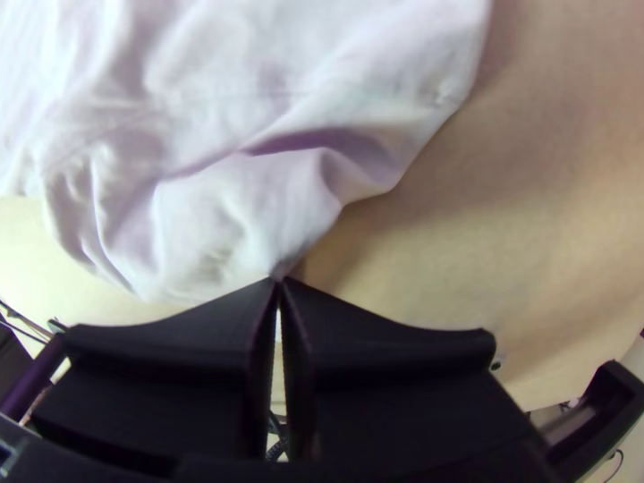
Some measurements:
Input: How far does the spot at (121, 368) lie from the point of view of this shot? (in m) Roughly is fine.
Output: 0.04m.
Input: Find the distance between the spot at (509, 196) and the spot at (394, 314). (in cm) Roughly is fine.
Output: 8cm.
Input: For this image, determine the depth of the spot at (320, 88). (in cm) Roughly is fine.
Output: 9cm.
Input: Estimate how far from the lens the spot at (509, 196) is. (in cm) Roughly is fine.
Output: 11cm.
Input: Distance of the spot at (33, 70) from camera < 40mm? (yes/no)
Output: No.
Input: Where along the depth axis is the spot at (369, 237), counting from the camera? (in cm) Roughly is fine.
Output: 13cm.
